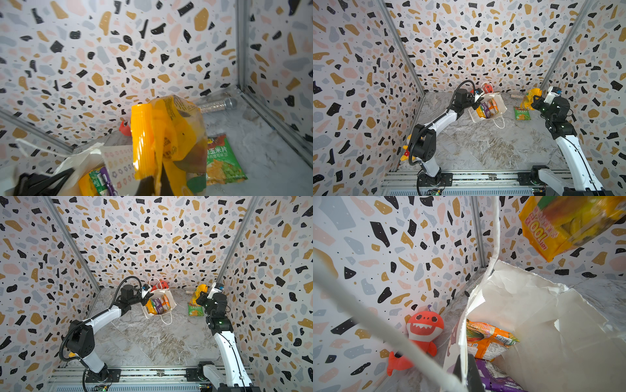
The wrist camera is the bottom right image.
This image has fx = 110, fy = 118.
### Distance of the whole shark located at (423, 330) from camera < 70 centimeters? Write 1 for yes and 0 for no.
1

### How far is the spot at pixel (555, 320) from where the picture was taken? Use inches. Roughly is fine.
7 inches

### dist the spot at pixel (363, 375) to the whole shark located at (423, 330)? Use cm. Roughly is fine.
21 centimeters

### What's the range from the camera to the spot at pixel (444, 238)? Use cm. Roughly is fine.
48 centimeters

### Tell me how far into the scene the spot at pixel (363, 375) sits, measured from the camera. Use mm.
330 millimeters

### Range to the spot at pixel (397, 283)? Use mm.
361 millimeters

